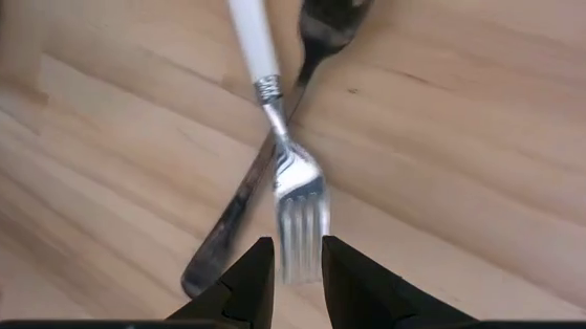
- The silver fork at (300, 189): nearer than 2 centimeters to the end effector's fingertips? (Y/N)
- N.
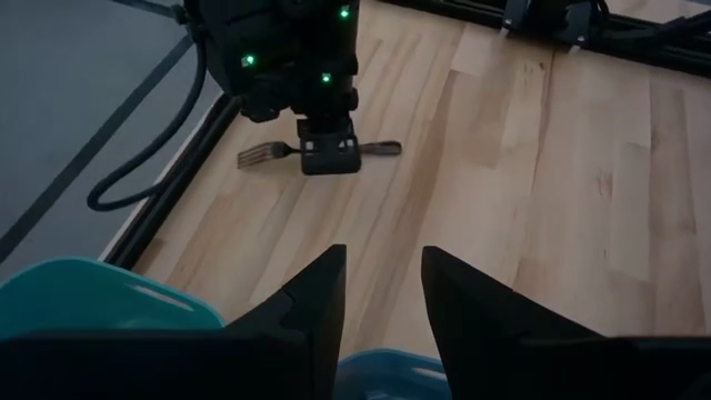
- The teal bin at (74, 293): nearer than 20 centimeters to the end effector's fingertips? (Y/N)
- N.
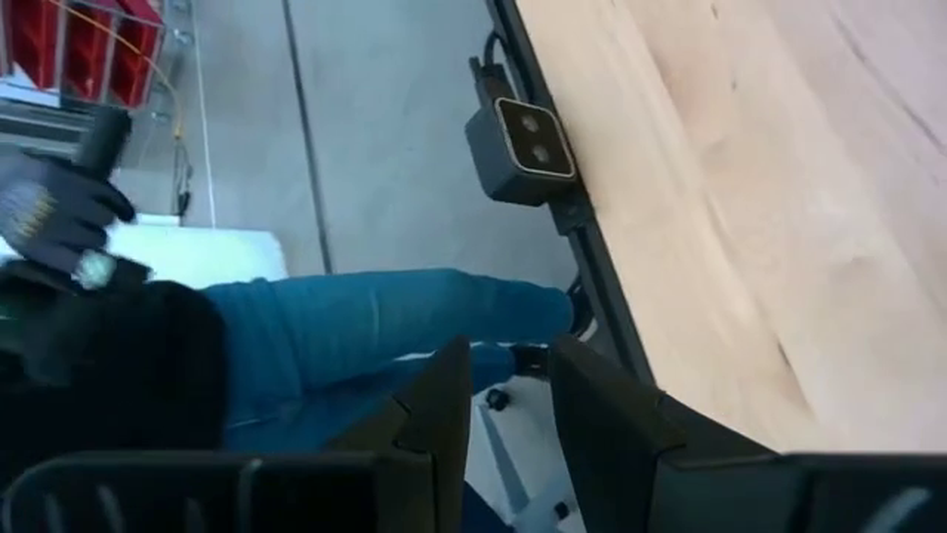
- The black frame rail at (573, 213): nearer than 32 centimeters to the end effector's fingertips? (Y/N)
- Y.
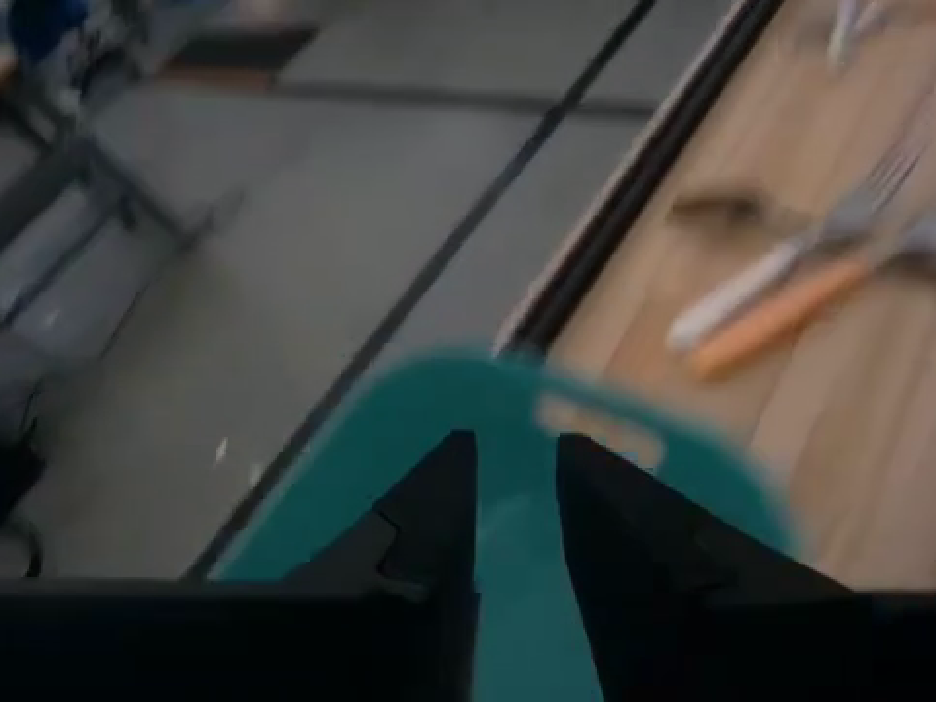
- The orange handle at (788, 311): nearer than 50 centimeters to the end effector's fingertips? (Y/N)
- Y.
